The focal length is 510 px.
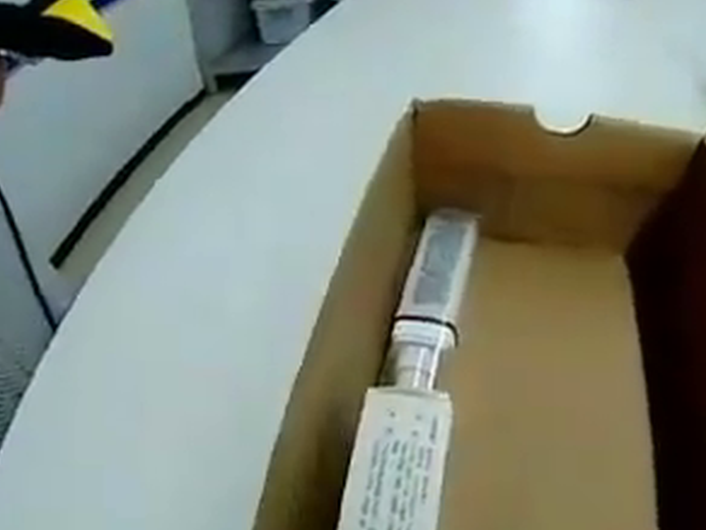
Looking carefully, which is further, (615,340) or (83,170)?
(83,170)

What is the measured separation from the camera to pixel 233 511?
0.647ft

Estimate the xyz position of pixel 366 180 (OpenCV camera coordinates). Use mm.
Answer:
(8, -59, 355)

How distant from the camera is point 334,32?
0.621m

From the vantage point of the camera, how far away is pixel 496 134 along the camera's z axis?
9.67 inches

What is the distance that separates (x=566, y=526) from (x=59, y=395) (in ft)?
0.899

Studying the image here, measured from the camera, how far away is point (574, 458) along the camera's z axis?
19.0 cm

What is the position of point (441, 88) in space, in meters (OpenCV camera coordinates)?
(0.075, -0.169, 0.460)

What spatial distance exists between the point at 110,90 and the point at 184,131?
18.83 inches

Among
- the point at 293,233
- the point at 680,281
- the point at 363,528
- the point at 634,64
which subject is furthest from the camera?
the point at 634,64

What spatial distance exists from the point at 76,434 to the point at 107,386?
3.3 centimetres

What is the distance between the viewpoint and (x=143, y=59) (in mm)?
1896

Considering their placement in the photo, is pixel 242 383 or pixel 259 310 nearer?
pixel 242 383

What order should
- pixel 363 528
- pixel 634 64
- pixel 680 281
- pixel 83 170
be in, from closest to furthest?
pixel 363 528 < pixel 680 281 < pixel 634 64 < pixel 83 170

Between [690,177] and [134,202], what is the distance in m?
1.931

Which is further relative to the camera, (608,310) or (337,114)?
(337,114)

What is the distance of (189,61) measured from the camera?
220.5cm

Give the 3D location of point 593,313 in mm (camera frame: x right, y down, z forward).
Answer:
(125, 24, 245)

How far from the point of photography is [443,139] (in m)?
0.253

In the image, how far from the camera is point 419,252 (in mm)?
251

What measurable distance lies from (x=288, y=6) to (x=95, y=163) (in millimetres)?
1148

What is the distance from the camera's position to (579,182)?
9.84 inches
